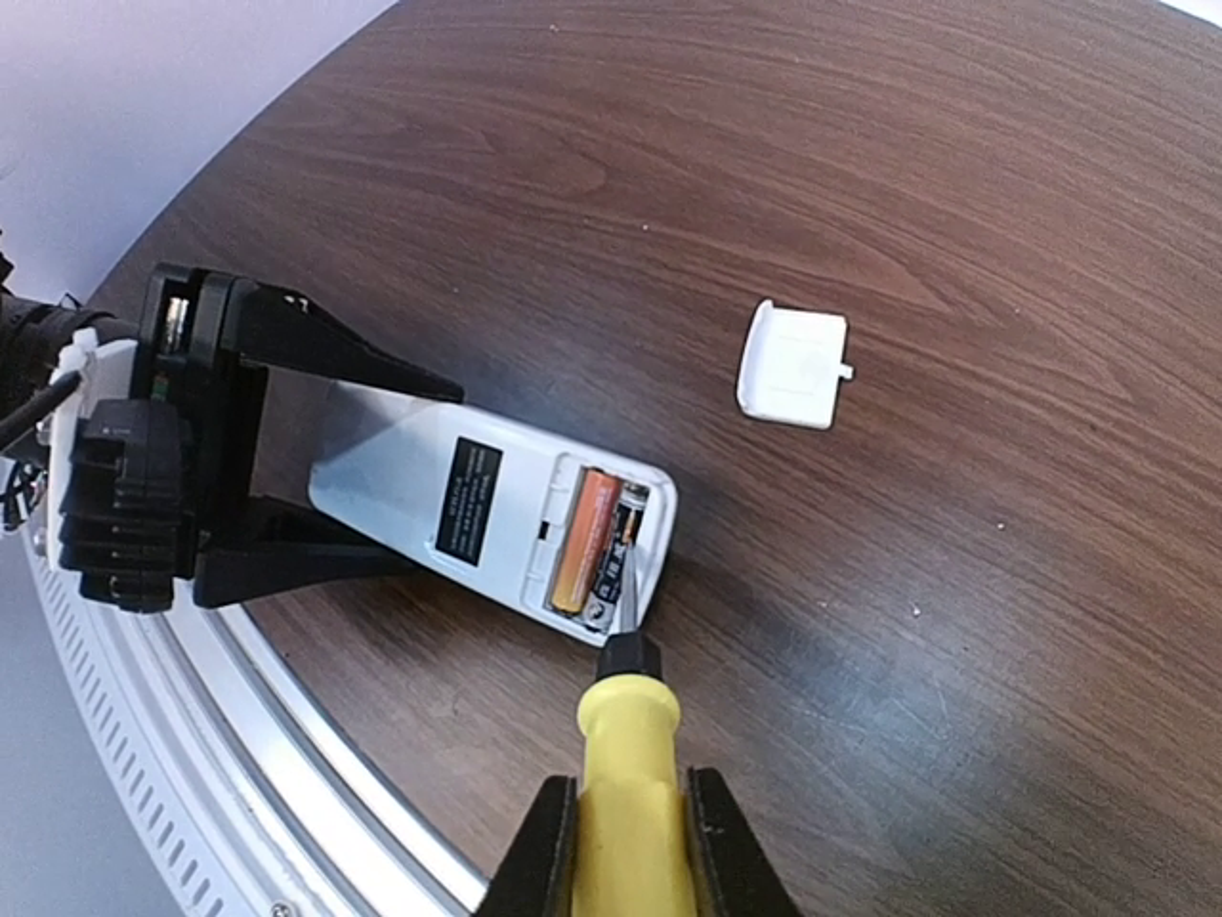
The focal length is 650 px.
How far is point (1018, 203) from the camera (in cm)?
24.6
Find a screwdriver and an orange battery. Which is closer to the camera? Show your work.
Screwdriver: at (634, 870), depth ≈ 7.0 cm
Orange battery: at (600, 488), depth ≈ 18.2 cm
Compare the depths: 7.0 < 18.2
Closer: screwdriver
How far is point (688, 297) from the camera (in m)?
0.264
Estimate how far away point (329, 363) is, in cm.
17.5
